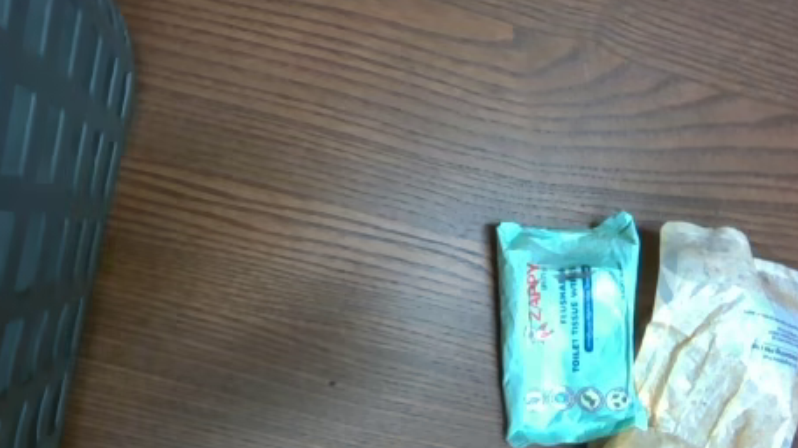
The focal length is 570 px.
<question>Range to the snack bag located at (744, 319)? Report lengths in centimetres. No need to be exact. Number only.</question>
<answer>30</answer>
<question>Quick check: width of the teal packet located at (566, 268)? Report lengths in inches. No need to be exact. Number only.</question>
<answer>3</answer>
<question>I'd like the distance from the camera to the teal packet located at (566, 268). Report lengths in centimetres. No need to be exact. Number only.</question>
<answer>31</answer>
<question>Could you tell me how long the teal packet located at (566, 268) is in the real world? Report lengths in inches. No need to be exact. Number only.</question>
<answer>5</answer>
